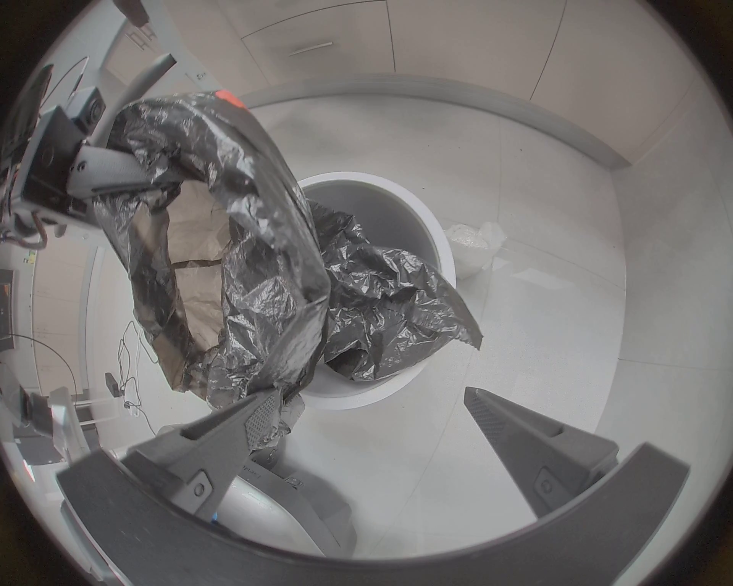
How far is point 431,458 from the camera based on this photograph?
34.8 cm

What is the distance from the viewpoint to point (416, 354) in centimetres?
14.0

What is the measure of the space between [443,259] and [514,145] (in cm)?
58.6

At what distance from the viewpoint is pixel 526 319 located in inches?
13.90

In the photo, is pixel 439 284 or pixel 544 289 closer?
pixel 439 284

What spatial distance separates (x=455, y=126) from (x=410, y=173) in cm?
23.8

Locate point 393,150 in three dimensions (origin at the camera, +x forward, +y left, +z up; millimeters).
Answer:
(457, -71, 384)

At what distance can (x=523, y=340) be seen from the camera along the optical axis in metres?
0.349

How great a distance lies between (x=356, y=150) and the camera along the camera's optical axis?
475mm

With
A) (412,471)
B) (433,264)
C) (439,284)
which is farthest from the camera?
(412,471)

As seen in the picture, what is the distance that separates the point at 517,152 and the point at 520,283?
1.280 ft

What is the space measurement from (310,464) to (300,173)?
771mm

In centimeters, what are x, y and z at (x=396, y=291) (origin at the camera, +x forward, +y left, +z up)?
(13.7, -2.1, 0.2)

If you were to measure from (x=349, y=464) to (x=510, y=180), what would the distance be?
2.612 feet

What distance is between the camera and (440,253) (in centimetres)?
16.2

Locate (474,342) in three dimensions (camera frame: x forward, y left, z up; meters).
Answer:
(0.127, -0.076, -0.034)

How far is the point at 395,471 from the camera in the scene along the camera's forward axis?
0.354 metres

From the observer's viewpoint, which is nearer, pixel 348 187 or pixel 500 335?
pixel 348 187

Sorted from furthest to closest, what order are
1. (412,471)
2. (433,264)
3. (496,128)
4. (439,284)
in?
(496,128)
(412,471)
(433,264)
(439,284)

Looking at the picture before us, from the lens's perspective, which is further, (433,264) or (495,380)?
(495,380)

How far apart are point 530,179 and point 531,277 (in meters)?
0.275

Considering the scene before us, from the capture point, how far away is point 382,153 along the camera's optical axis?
461 mm

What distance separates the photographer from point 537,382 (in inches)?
13.00
